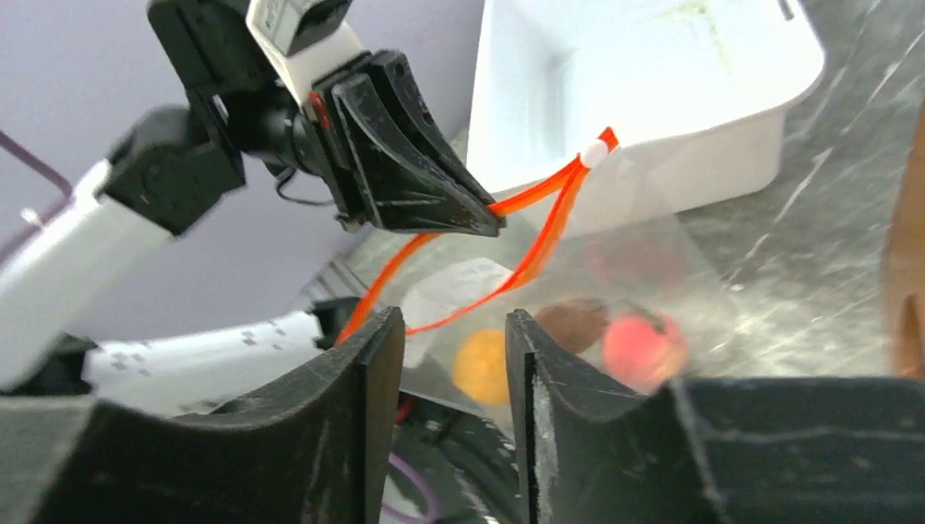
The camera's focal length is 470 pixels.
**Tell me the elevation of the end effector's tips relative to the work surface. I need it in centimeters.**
The tips are 33.9 cm up.

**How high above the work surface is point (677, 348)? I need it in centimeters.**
It's 3.5 cm up.

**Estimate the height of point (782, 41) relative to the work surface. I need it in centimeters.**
Its height is 14.6 cm.

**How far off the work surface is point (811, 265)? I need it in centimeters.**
Its height is 0.0 cm.

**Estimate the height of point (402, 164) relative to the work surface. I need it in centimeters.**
It's 30.4 cm up.

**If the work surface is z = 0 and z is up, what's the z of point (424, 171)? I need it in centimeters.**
It's 29.4 cm up.

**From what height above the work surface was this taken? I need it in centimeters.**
It's 45.3 cm up.

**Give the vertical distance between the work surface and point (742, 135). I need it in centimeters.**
It's 11.0 cm up.

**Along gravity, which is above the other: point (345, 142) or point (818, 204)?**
Point (345, 142) is higher.

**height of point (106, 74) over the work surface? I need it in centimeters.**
It's 38.2 cm up.

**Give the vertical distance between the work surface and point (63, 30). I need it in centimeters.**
Its height is 43.0 cm.

